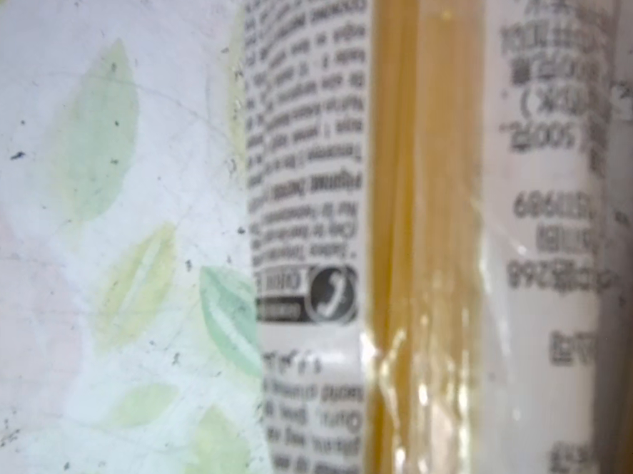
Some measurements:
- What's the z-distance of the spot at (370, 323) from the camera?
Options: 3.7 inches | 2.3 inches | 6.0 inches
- 2.3 inches
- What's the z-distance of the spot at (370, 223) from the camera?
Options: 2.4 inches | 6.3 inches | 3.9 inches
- 2.4 inches
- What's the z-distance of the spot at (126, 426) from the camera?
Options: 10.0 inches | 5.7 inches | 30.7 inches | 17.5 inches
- 5.7 inches
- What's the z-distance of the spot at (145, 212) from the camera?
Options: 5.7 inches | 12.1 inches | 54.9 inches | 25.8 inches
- 5.7 inches
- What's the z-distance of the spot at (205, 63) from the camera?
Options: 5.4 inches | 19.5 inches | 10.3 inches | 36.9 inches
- 5.4 inches
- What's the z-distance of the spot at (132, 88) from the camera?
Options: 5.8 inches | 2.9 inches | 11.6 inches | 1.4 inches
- 5.8 inches
